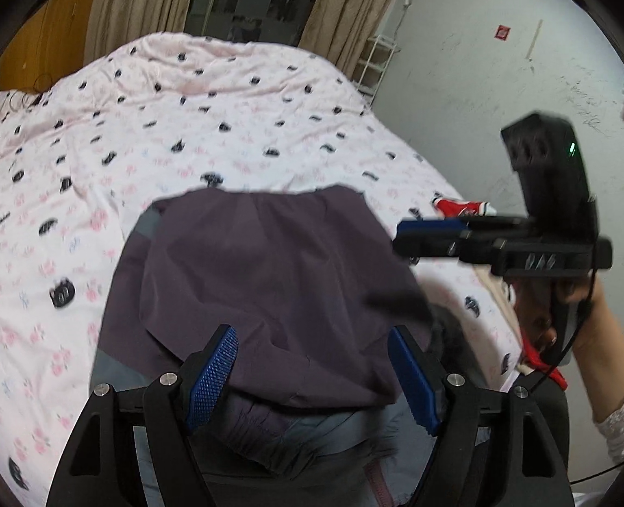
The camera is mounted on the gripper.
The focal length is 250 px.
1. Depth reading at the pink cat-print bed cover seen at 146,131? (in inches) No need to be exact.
Roughly 14 inches.
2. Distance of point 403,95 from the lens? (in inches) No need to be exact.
Roughly 58 inches.
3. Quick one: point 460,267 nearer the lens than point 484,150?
Yes.
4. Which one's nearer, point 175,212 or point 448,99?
Point 175,212.
